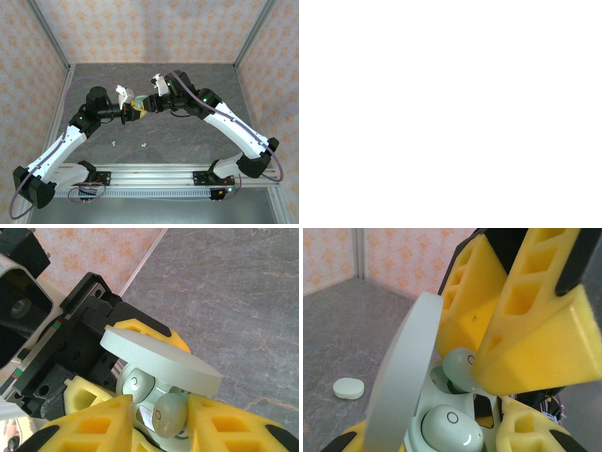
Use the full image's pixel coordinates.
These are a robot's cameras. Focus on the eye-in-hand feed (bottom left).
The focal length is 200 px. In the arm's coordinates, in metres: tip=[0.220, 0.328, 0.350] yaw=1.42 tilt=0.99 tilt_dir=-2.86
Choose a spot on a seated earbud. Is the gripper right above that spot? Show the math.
Seated earbud: pixel (139, 384)
Going straight down, the gripper lands at: (161, 403)
Error right in the picture ≈ -0.016 m
Error up in the picture ≈ 0.011 m
Picture right, in the arm's axes = (cos(yaw), sin(yaw)) = (cos(1.42), sin(1.42)) = (0.150, 0.989)
Picture up, in the arm's axes = (-sin(yaw), cos(yaw)) = (-0.989, 0.150)
Move = error right · picture right + error up · picture up = -0.016 · (0.150, 0.989) + 0.011 · (-0.989, 0.150) = (-0.013, -0.014) m
Target = tip + move = (0.220, 0.328) + (-0.013, -0.014) = (0.207, 0.314) m
Distance to move = √((-0.013)² + (-0.014)²) = 0.019 m
Lined up (within 0.02 m)? 0.019 < 0.02, so yes
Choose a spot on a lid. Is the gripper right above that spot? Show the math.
Lid: pixel (158, 358)
Going straight down, the gripper lands at: (161, 403)
Error right in the picture ≈ 0.014 m
Error up in the picture ≈ 0.014 m
Picture right, in the arm's axes = (cos(yaw), sin(yaw)) = (cos(1.42), sin(1.42)) = (0.150, 0.989)
Picture up, in the arm's axes = (-sin(yaw), cos(yaw)) = (-0.989, 0.150)
Move = error right · picture right + error up · picture up = 0.014 · (0.150, 0.989) + 0.014 · (-0.989, 0.150) = (-0.012, 0.016) m
Target = tip + move = (0.220, 0.328) + (-0.012, 0.016) = (0.208, 0.344) m
Distance to move = √((-0.012)² + 0.016²) = 0.02000 m
Lined up (within 0.02 m)? 0.02000 ≥ 0.02, so no
